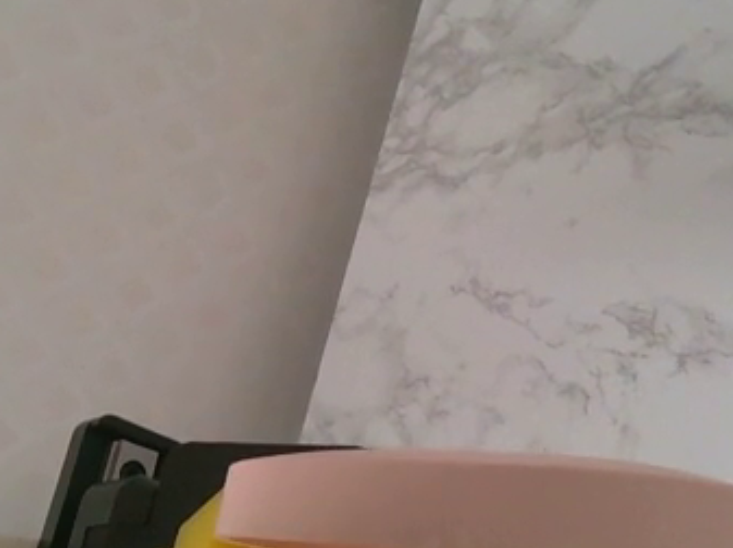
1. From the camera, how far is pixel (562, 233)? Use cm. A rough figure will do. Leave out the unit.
55
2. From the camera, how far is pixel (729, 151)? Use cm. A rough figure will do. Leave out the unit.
47
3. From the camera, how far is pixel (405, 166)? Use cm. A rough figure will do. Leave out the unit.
71
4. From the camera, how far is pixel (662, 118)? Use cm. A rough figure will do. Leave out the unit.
51
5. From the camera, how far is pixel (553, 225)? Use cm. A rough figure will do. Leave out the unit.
55
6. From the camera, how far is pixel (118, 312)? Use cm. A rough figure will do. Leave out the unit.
68
